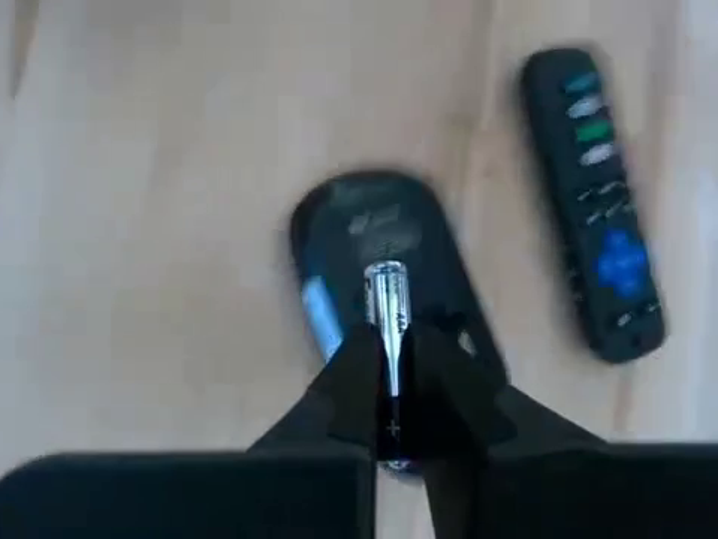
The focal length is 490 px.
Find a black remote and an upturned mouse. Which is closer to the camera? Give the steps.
Black remote: pixel (593, 285), depth ≈ 20.8 cm
Upturned mouse: pixel (385, 217), depth ≈ 17.6 cm
Depths: 17.6 < 20.8
Closer: upturned mouse
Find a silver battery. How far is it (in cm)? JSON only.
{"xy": [388, 321], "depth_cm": 9.8}
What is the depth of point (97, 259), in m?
0.16
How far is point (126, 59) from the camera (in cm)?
16.8
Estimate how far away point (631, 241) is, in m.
0.21
